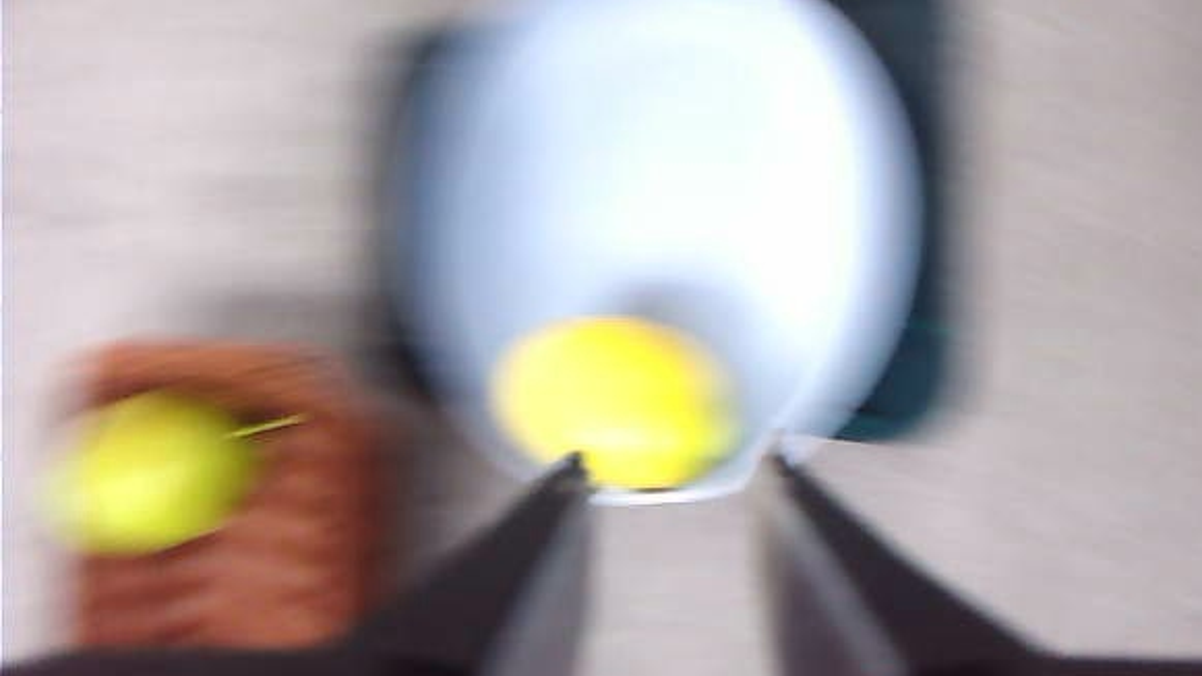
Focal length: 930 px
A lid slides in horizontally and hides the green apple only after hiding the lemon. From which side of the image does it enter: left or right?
right
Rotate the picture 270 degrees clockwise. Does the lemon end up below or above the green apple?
above
